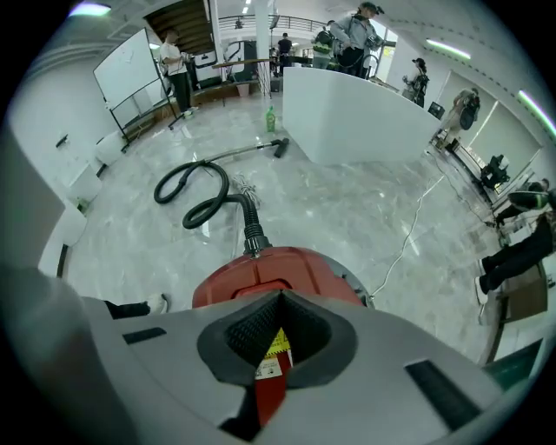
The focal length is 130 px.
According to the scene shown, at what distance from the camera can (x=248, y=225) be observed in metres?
0.344

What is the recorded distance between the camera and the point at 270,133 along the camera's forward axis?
1.132m

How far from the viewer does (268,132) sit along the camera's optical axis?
1140 millimetres

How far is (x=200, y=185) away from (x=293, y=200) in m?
0.626

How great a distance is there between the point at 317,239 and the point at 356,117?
758 millimetres

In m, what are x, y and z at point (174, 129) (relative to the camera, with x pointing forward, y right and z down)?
(1.379, -1.597, -1.450)

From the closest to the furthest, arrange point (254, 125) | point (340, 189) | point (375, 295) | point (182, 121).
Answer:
point (375, 295), point (340, 189), point (254, 125), point (182, 121)

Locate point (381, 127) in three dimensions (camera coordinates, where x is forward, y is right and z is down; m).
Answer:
(0.647, 0.699, -0.689)

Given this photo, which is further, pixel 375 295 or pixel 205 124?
pixel 205 124

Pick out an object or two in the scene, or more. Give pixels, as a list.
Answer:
- red vacuum cleaner [265,268]

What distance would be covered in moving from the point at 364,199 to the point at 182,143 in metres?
1.799

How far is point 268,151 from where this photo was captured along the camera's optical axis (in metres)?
0.951

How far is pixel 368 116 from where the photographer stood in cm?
57.8

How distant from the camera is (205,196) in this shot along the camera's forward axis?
73.5cm

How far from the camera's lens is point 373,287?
51.0 centimetres

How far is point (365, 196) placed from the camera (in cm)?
75.4

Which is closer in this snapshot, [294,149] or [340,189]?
[340,189]

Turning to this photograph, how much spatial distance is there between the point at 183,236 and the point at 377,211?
3.705 ft
